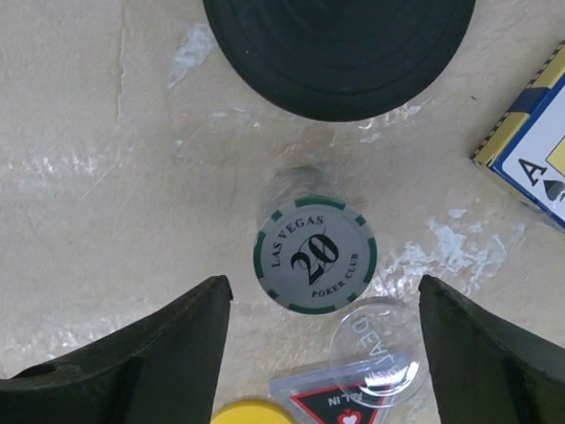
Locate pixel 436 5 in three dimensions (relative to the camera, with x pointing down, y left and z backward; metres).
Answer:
(-0.080, -0.060, -0.175)

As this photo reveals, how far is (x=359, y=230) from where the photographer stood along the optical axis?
0.142 metres

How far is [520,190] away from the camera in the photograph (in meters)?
0.185

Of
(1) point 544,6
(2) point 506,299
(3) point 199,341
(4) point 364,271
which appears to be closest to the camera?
(3) point 199,341

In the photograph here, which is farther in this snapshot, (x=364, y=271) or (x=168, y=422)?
(x=364, y=271)

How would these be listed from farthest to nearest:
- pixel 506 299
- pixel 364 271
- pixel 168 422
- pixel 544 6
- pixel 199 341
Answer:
pixel 506 299, pixel 544 6, pixel 364 271, pixel 199 341, pixel 168 422

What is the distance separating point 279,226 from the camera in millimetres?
142

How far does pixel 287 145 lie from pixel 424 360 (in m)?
0.130

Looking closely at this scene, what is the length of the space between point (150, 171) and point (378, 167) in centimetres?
10.1

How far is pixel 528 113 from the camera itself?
0.179 m

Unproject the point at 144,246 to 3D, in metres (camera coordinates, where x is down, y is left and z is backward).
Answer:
(0.016, 0.062, -0.214)

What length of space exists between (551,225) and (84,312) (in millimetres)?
229

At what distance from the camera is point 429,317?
0.437 feet

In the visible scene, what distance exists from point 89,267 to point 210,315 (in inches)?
4.52

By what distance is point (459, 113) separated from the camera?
0.199 metres

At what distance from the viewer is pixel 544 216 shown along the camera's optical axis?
0.209 meters

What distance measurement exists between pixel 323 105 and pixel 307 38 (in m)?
0.026

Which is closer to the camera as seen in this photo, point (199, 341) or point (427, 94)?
point (199, 341)

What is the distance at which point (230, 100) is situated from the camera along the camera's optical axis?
198 mm

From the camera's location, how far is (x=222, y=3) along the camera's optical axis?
0.578 ft

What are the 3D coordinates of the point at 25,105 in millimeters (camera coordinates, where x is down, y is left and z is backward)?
(-44, 105, -200)

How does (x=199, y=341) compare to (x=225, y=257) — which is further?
(x=225, y=257)

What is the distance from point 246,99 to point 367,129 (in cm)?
5.4
